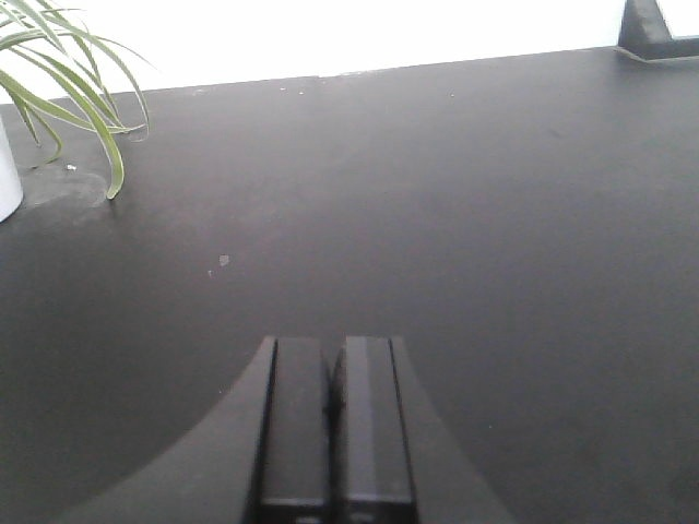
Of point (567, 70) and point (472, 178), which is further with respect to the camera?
point (567, 70)

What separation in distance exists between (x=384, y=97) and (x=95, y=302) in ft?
1.468

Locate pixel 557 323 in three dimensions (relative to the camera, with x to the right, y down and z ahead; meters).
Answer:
(0.129, 0.050, 0.316)

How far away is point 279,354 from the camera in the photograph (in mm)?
107

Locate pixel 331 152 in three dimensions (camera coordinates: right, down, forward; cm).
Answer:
(-0.6, -8.9, 56.4)

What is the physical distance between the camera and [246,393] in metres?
0.092

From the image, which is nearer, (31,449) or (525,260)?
(31,449)

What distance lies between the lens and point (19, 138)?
68.1 centimetres

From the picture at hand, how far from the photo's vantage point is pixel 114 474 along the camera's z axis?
256mm

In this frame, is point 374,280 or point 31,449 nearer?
point 31,449

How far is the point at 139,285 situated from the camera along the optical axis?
0.391m

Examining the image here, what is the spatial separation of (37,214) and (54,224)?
0.032 meters

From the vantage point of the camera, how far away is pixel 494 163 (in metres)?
0.502

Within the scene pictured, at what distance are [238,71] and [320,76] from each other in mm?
126

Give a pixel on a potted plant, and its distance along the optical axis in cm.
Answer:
(76,76), 55.6 cm

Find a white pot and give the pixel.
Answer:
[6,175]

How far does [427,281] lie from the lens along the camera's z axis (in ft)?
1.193

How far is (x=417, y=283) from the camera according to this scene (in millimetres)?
362

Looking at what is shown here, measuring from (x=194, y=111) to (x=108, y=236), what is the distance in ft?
0.985
